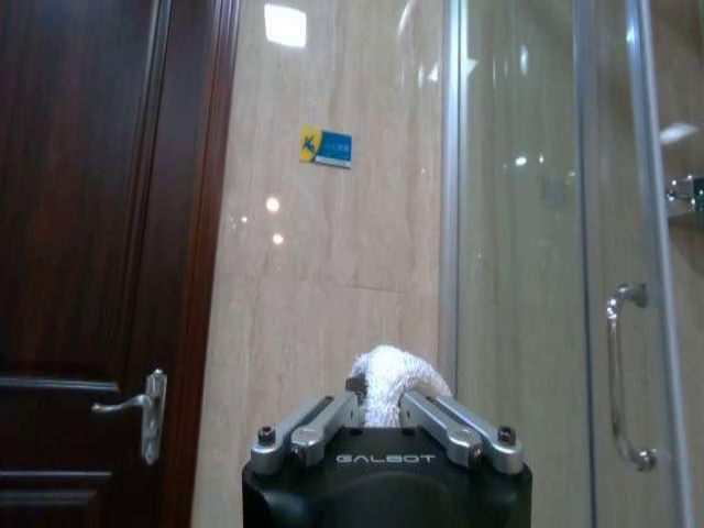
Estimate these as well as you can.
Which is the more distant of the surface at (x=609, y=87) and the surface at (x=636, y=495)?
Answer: The surface at (x=609, y=87).
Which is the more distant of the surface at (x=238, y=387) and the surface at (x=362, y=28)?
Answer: The surface at (x=362, y=28).
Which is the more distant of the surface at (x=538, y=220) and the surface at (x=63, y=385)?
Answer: The surface at (x=63, y=385).
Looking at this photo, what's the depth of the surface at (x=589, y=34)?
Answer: Roughly 51.4 cm.
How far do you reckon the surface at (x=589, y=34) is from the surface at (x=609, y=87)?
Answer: Roughly 7.6 cm.
